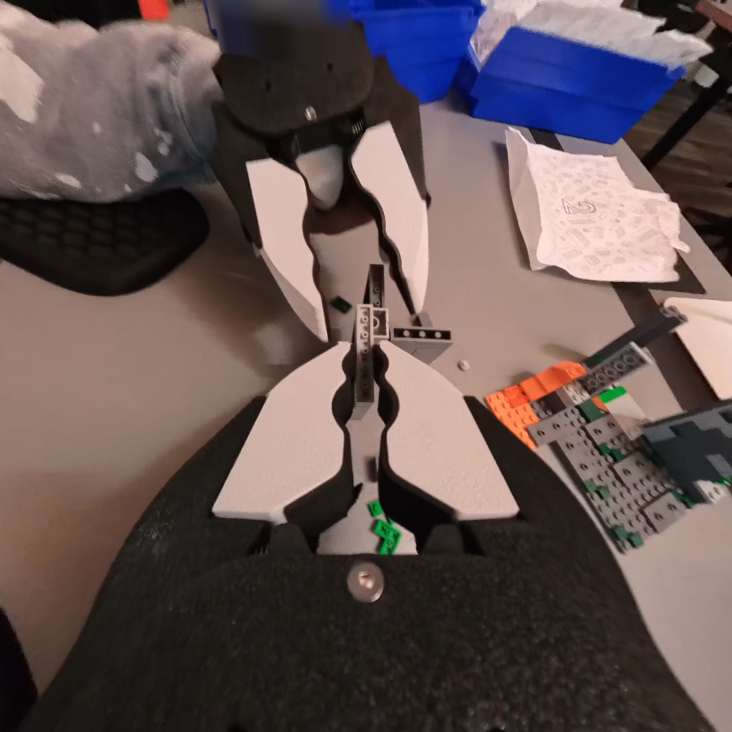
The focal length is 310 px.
Taking depth into account, the sleeve at (99, 111) and the paper bag at (586, 222) are 48.0 centimetres apart.
The camera sees the sleeve at (99, 111) at a depth of 20.1 centimetres.
The paper bag at (586, 222) appears at a camera distance of 37.8 centimetres.
The distance between the camera and the spot at pixel (731, 529) comes out to 23.0 centimetres.
In this image, the depth of the spot at pixel (28, 413) is roughly 18.5 centimetres.
Of the two, the spot at pixel (61, 418) and the spot at pixel (449, 497), the farther is the spot at pixel (61, 418).
The photo places the spot at pixel (94, 410) at a depth of 19.2 centimetres.
